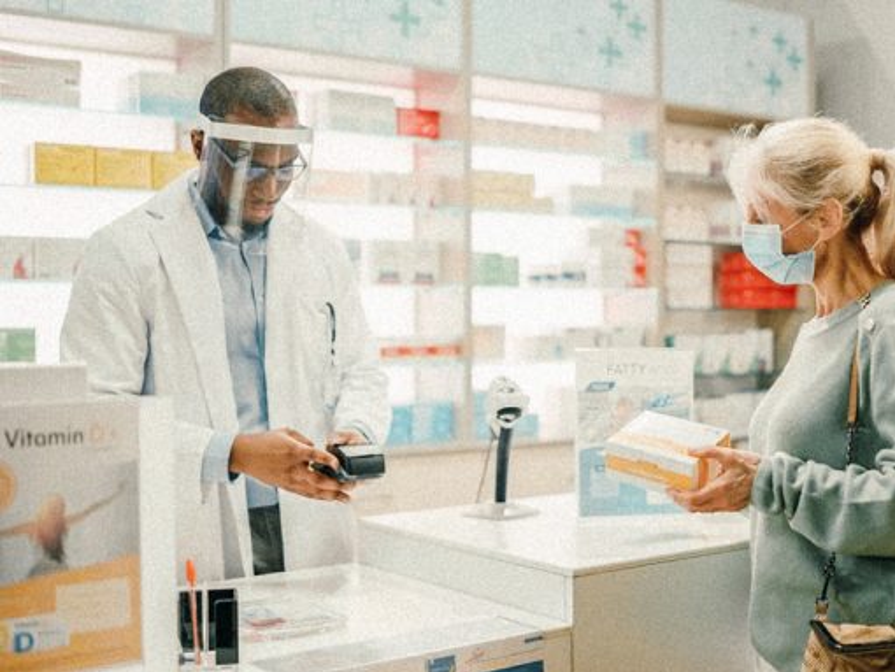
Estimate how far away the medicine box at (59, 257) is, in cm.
409.0
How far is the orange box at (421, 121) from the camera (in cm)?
502.0
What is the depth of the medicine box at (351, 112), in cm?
477.0
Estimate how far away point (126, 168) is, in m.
4.172
